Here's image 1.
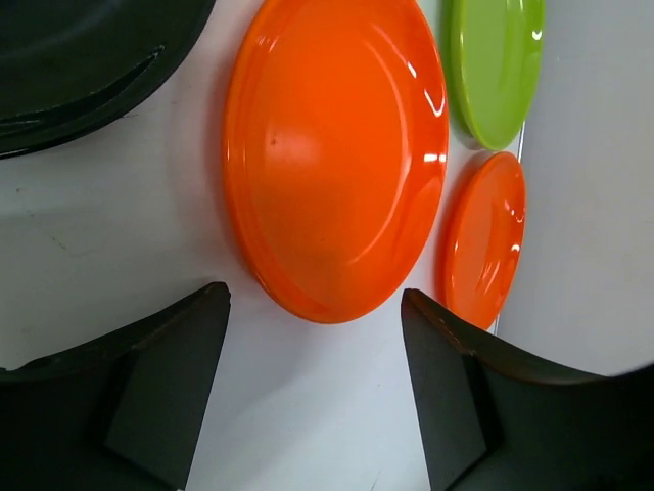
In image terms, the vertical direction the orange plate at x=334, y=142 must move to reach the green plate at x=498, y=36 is up.
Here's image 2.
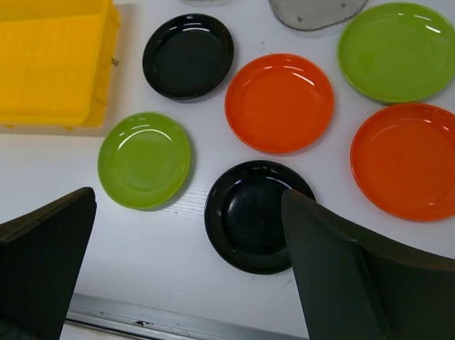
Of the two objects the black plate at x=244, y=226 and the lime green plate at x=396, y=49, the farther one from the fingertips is the lime green plate.
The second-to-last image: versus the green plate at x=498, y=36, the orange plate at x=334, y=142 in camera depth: closer
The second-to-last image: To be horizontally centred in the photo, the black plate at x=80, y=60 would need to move right.
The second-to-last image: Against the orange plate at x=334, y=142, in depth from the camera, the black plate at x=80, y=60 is closer.
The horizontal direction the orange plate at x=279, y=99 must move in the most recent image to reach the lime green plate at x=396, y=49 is right.
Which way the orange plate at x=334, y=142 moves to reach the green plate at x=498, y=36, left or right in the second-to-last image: right.
